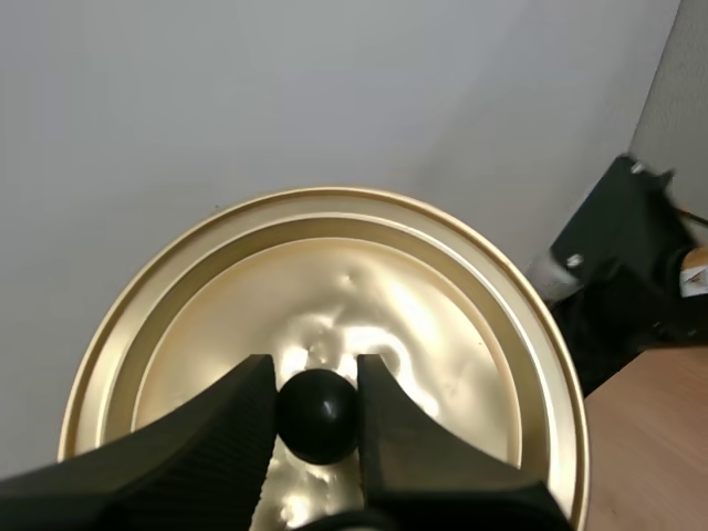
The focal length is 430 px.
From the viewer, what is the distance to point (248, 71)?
21.7cm

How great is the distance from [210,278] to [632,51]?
0.555 m

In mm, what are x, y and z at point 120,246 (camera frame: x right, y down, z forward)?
(-127, -10, 225)

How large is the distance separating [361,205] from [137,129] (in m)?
0.120

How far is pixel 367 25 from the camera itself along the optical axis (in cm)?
24.9

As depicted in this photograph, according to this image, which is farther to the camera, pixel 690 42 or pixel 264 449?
pixel 690 42

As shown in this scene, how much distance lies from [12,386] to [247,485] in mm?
209

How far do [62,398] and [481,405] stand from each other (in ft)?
0.817

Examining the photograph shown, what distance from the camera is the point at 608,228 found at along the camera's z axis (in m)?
0.215

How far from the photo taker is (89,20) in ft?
0.538

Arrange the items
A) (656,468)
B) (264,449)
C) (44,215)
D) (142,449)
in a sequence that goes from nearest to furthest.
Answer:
(142,449) < (264,449) < (44,215) < (656,468)

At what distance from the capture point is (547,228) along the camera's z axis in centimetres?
60.3

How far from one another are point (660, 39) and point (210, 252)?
61.8 cm

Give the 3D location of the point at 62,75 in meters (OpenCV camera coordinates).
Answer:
(-0.118, -0.075, 0.168)

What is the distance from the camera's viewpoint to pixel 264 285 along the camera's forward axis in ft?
0.508

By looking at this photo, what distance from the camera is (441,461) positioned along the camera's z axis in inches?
2.42

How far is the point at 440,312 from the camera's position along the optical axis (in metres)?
0.152

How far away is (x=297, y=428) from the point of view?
0.122 metres

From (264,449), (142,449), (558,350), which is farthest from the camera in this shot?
(558,350)

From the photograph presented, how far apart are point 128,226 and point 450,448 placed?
0.211m

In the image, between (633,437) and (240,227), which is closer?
(240,227)

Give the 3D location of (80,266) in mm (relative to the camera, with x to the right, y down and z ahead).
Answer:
(-143, 1, 217)
